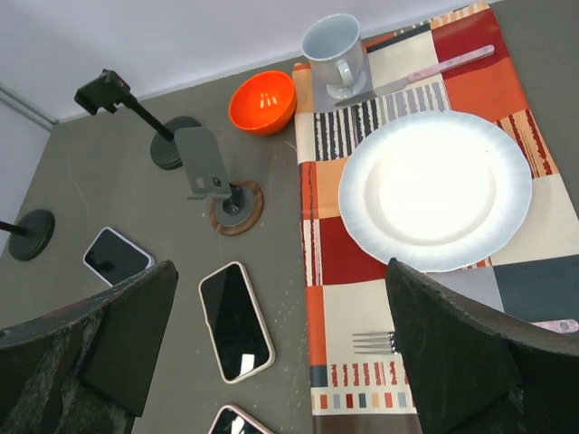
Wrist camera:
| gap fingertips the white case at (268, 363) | 12.7 in |
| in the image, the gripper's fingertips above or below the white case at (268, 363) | above |
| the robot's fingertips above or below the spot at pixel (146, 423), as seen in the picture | above |
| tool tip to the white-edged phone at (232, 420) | 14.0 in |
